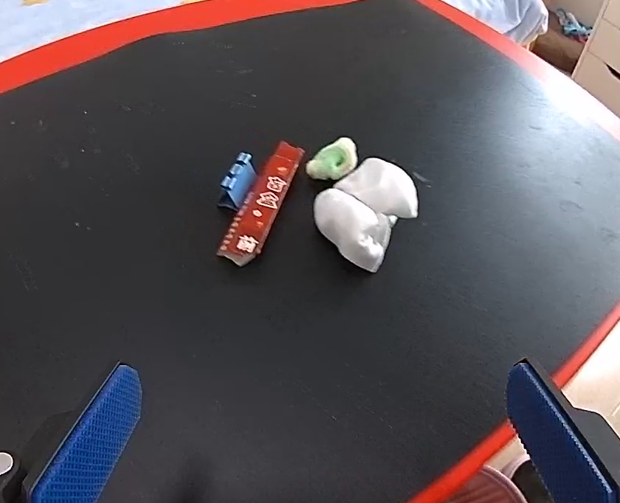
Question: How far apart are the spot at pixel 262,296 and the spot at pixel 131,104 in real space, point to point? I need it in centimeters.
Answer: It comes to 21.0 cm.

Question: What's the distance to the spot at pixel 373,51 from the camera position? I need it in centimeters.
Answer: The depth is 42.1 cm.

Question: What's the straight distance from the spot at pixel 159,179 over to the spot at pixel 373,51? I need it in centimeters.
Answer: Somewhere around 26.0 cm.

Question: Give me the depth of the spot at pixel 131,104. I need it in centimeters.
Answer: The spot at pixel 131,104 sits about 33.7 cm away.

Question: What's the difference between how far the spot at pixel 159,179 is and how far the spot at pixel 469,353 is from the camera? I need it in centimeters.
Answer: Roughly 5.8 cm.

Question: distance from camera to the spot at pixel 481,260? I need it in centimeters.
Answer: The camera is 26.9 cm from the spot at pixel 481,260.

